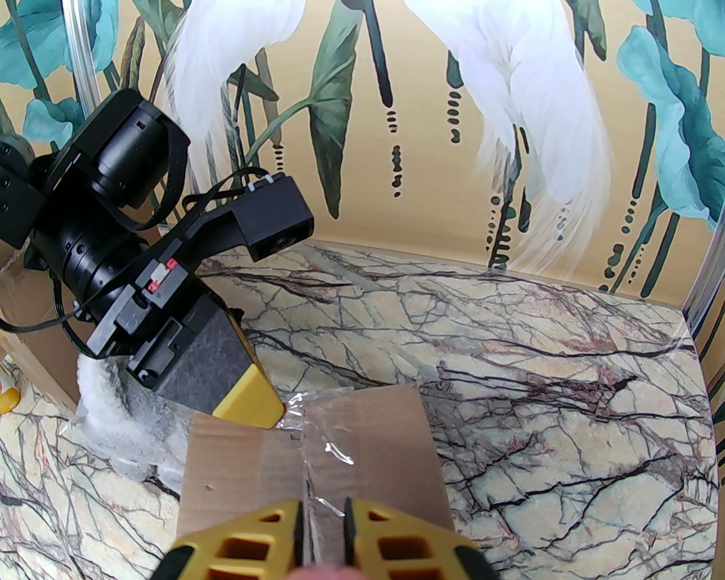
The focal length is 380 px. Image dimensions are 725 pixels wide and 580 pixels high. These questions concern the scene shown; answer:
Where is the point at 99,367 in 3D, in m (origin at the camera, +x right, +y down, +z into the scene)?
(-0.167, 0.054, 0.238)

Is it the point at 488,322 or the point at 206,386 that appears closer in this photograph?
the point at 206,386

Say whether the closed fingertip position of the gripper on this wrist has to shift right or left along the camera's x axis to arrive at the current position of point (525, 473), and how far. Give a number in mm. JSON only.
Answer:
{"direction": "right", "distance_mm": 190}

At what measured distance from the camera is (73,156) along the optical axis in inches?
6.68

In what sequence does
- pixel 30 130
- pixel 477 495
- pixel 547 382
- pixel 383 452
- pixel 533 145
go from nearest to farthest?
pixel 383 452
pixel 477 495
pixel 547 382
pixel 533 145
pixel 30 130

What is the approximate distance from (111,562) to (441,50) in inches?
27.07

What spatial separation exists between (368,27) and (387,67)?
0.06m

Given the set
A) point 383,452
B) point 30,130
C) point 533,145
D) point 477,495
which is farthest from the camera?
point 30,130

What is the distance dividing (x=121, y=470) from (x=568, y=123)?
0.66 metres

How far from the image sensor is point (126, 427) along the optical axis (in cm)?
24.7

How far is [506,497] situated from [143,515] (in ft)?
1.15

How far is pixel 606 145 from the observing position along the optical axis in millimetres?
361

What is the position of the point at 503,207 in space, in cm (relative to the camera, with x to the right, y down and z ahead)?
(25.3, -12.3, 49.0)

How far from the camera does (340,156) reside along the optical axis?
1.774ft

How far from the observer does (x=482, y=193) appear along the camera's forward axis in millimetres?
491

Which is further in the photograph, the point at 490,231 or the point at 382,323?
the point at 490,231

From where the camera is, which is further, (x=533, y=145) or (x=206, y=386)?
(x=533, y=145)

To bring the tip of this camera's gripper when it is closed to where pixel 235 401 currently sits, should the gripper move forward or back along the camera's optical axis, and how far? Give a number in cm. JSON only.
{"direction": "forward", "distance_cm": 9.4}

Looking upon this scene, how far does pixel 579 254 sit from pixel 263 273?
19.40 inches

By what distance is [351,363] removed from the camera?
0.43 metres

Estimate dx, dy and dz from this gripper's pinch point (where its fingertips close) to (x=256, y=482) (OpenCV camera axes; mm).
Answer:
(-36, 43, 77)

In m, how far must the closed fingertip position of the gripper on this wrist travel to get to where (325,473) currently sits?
0.09

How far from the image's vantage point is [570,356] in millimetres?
390

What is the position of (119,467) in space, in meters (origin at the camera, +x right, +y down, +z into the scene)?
(-0.207, 0.174, 0.307)

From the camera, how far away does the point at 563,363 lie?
38.4 centimetres

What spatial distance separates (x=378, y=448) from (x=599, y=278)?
20.46 inches

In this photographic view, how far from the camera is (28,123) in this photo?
496 millimetres
